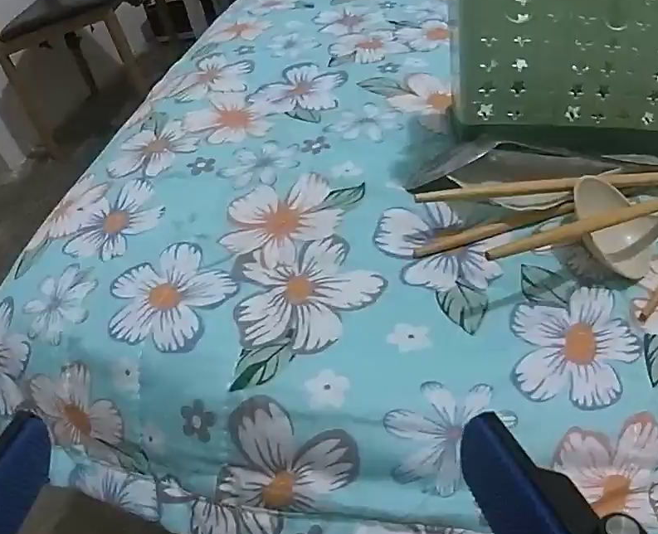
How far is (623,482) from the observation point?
167 mm

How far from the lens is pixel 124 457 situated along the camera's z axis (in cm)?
23.4

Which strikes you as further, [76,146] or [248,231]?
[76,146]

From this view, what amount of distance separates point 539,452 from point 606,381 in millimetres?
48

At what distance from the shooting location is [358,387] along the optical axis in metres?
0.20

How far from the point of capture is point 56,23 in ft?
3.15

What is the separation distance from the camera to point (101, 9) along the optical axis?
94.6 cm

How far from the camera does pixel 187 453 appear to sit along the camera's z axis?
21.4cm

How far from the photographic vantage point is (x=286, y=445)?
0.20m

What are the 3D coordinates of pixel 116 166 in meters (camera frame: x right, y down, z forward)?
(-0.148, -0.072, 0.333)

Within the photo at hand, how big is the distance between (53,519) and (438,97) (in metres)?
0.77

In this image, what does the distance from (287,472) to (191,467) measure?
51 millimetres

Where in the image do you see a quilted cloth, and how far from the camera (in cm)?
(250, 235), 27.2 cm

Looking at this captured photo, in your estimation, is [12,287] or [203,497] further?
[12,287]

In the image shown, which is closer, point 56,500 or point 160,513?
point 160,513

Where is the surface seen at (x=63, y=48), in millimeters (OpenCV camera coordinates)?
(-795, -692, 1324)

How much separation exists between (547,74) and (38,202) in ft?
4.05

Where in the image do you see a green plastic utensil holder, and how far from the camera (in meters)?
[587,55], 0.240 meters

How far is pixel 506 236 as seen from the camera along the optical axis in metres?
0.25
